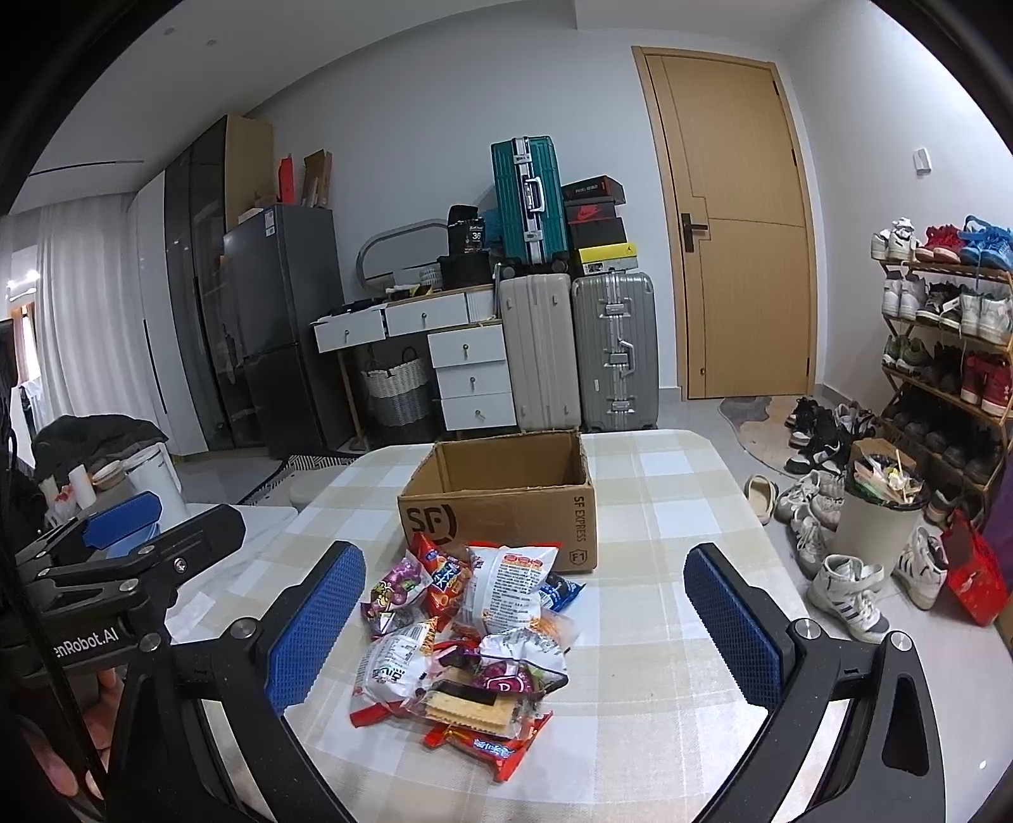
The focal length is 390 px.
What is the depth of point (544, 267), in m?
1.809
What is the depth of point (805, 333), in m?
2.277
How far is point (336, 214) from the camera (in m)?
2.247
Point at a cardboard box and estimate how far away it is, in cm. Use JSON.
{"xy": [515, 490], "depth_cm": 37.8}
